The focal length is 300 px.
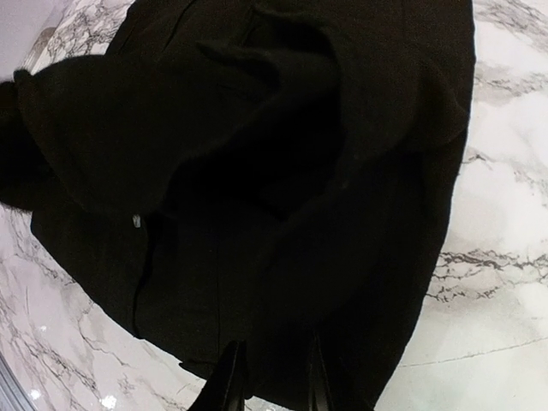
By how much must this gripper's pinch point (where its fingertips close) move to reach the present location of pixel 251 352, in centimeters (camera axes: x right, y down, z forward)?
(-0.8, 1.4, 2.6)

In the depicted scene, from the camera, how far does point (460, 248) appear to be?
11.4 cm

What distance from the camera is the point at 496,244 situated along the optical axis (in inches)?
4.25

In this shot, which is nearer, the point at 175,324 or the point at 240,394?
the point at 240,394

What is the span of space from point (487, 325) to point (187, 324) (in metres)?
0.15

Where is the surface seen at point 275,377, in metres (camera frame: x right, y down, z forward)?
(0.004, 0.079, 0.118)

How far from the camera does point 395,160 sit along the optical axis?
11.8 cm

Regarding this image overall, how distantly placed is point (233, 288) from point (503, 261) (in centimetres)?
12.9

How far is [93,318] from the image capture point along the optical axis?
0.576 ft

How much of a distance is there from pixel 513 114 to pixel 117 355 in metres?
0.28

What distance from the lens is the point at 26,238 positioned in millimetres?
221

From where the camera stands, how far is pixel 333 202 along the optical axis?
0.12 m

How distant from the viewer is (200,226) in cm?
13.9

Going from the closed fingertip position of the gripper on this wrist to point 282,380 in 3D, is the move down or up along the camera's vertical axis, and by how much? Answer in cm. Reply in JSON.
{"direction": "down", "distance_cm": 2.8}

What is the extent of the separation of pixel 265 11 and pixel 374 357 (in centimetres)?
18.3

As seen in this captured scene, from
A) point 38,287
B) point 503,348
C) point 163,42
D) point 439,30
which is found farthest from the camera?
point 38,287

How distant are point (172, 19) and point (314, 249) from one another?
0.597ft

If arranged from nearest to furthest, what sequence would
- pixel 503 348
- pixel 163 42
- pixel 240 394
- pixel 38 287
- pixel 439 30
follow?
pixel 240 394
pixel 503 348
pixel 439 30
pixel 163 42
pixel 38 287

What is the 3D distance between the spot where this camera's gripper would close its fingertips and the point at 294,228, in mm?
54

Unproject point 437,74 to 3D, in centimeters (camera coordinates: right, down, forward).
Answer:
(7.6, -5.7, 10.8)

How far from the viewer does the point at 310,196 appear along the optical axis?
0.421ft

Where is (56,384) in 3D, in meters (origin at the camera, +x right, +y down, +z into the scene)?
(-0.192, 0.164, 0.185)

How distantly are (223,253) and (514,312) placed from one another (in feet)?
0.48

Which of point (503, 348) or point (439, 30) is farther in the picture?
point (439, 30)

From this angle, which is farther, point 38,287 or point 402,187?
point 38,287

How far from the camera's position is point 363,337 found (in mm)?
113

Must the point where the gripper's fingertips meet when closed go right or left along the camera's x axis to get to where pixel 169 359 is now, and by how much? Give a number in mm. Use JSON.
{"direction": "left", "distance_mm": 58}
